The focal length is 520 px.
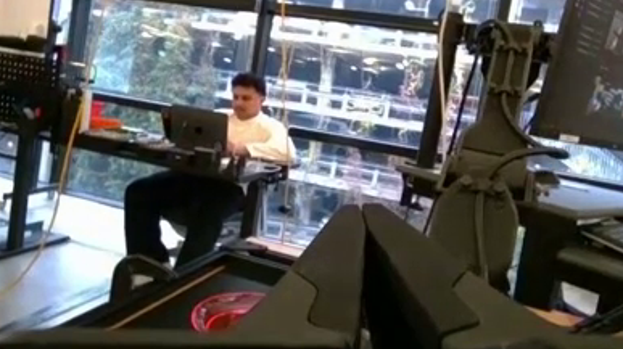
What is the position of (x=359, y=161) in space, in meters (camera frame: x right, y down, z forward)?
(0.291, -0.084, 3.166)

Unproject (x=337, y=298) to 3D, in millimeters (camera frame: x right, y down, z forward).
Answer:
(3, 15, 66)

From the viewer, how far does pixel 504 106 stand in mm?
507

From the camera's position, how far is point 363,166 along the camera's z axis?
3.167 metres

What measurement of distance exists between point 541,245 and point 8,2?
12.001ft

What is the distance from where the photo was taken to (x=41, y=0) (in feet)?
10.923

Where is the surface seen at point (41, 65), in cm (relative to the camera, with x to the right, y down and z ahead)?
(-116.6, -47.3, 219.6)

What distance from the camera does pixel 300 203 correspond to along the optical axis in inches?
129.24

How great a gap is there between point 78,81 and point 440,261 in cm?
248.5

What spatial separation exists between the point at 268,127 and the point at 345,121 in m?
0.677

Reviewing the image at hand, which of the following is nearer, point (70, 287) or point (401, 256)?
point (401, 256)

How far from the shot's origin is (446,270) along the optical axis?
0.247ft

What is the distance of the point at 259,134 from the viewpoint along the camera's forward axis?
258.4 centimetres

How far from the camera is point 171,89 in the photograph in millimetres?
3400

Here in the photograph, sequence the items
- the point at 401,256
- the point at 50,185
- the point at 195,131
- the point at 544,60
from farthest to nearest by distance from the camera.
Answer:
the point at 50,185
the point at 195,131
the point at 544,60
the point at 401,256

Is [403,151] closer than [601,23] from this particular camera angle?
No

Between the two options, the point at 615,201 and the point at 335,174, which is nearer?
the point at 615,201

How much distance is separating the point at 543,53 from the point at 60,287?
2498 millimetres

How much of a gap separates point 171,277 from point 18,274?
88.87 inches

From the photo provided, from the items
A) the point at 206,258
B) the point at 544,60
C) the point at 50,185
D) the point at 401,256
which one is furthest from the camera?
the point at 50,185

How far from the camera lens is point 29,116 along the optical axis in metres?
2.163

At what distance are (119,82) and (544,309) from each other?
3128 mm

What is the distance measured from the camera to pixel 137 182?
264.8 cm
